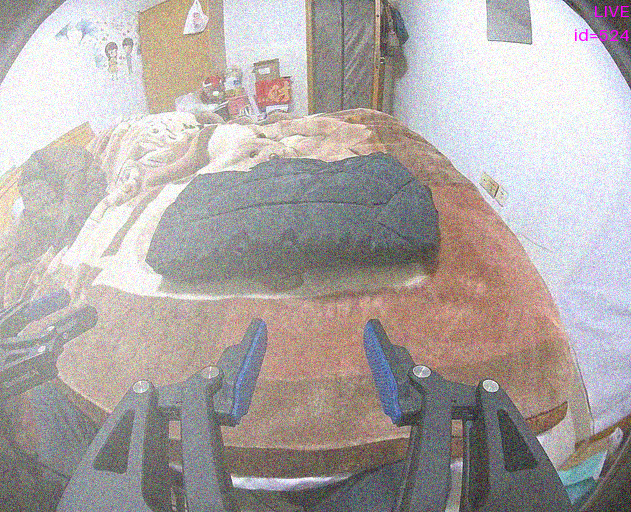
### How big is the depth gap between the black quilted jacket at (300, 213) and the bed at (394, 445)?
14.9 centimetres

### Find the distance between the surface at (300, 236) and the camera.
33.5 centimetres

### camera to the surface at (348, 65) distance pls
224.1 centimetres

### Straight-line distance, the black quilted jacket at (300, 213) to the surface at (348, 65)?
311.6 centimetres

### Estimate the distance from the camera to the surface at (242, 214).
35.1 centimetres

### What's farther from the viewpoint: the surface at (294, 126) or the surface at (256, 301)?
the surface at (294, 126)

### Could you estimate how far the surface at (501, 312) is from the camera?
27.9 centimetres

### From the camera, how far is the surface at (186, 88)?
169.1 centimetres

